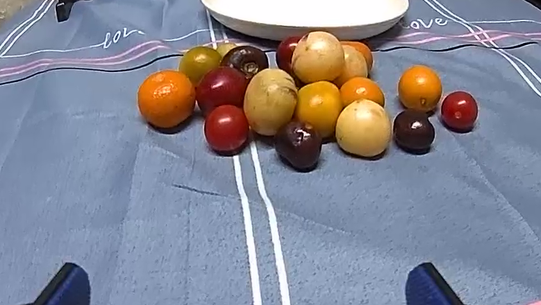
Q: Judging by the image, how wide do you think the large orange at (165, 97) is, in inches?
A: 1.8 inches
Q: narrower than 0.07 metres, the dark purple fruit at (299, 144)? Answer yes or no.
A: yes
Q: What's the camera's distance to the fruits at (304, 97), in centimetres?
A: 27.0 centimetres
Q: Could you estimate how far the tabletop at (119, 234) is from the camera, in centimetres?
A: 21.9 centimetres
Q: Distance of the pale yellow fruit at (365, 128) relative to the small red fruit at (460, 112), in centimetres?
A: 9.1 centimetres
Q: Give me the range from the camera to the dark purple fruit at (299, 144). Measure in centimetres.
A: 24.9 centimetres
